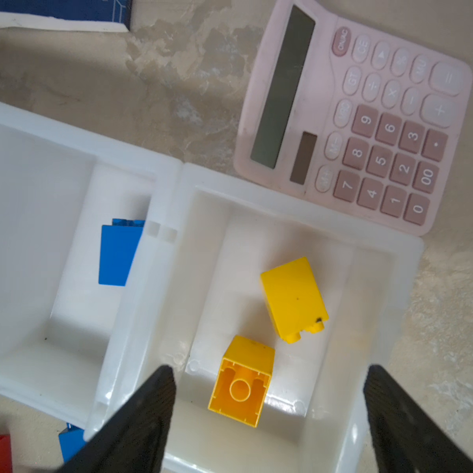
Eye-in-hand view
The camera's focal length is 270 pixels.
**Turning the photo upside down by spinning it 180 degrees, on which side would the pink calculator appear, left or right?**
left

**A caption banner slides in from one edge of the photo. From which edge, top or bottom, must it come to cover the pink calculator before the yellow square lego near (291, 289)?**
top

